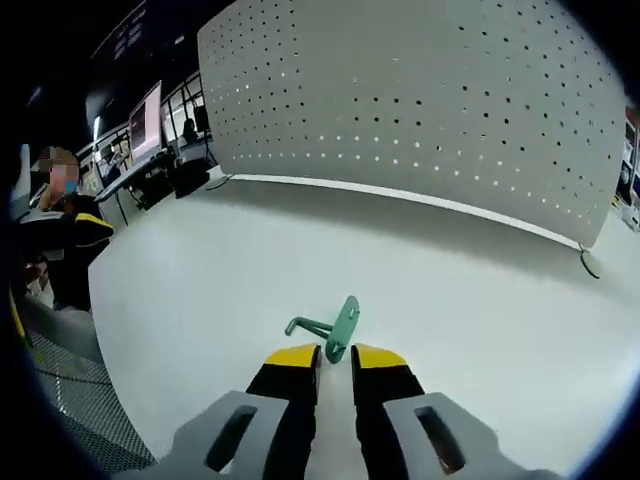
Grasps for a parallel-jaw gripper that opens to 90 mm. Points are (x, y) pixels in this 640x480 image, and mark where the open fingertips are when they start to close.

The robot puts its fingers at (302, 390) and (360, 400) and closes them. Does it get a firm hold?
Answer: No

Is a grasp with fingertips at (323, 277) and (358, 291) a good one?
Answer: No

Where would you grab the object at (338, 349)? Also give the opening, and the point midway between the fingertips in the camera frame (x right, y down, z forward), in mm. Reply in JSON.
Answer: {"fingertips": [[321, 326], [369, 340]], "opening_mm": 32, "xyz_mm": [8, 55, 126]}

